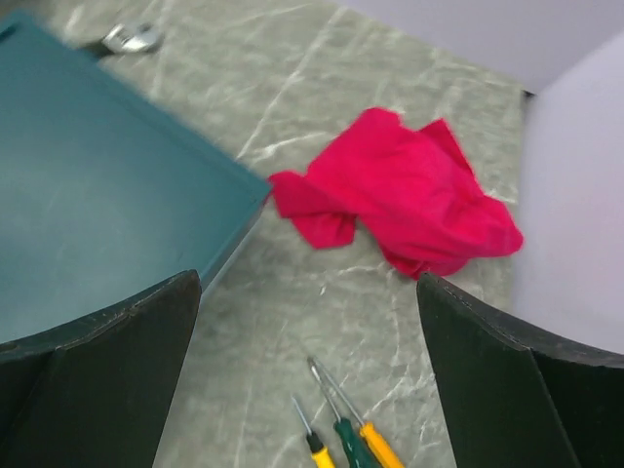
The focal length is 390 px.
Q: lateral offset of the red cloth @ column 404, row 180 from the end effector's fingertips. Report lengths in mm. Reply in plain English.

101 millimeters to the right, roughly.

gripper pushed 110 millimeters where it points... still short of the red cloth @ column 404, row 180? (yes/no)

Yes.

